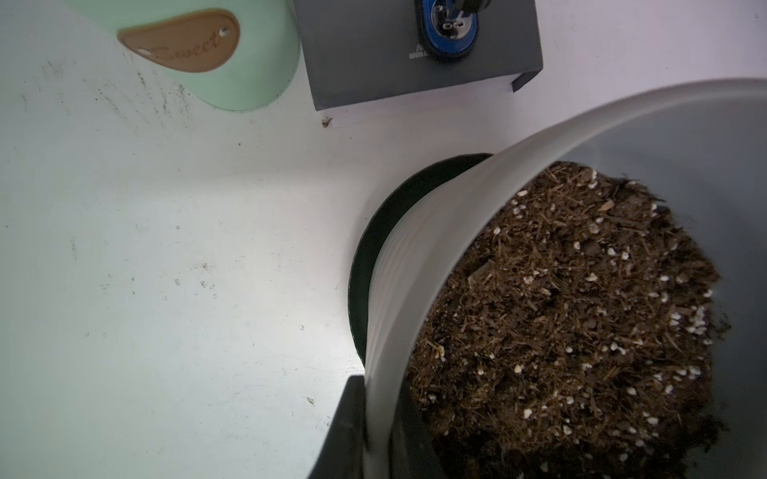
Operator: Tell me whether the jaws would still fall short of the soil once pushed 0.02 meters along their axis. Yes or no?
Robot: yes
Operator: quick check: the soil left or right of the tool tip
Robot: Right, judging by the image.
